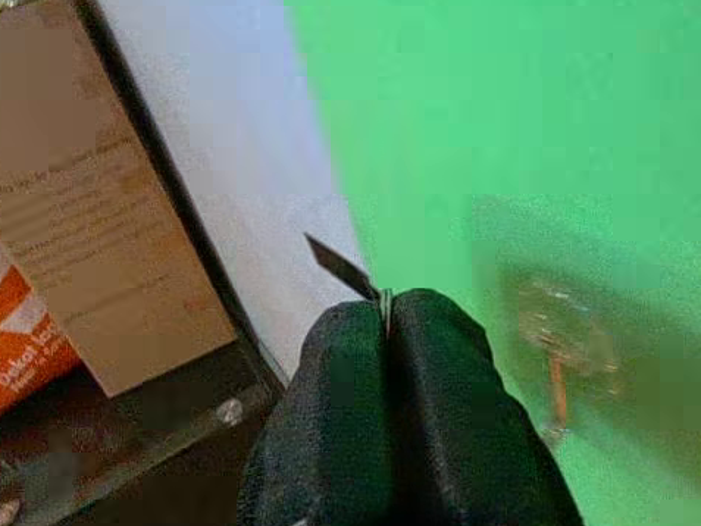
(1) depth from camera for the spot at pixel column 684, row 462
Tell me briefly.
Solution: 10.8 cm from the camera.
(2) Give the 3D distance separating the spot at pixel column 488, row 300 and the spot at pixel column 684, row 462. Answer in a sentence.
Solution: It comes to 5.1 cm.
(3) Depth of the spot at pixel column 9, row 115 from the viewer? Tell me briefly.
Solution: Somewhere near 51.8 cm.
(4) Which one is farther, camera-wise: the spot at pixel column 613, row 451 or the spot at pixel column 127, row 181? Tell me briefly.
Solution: The spot at pixel column 127, row 181.
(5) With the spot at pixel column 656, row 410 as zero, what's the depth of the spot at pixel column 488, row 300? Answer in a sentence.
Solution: It's 3.4 cm farther away.
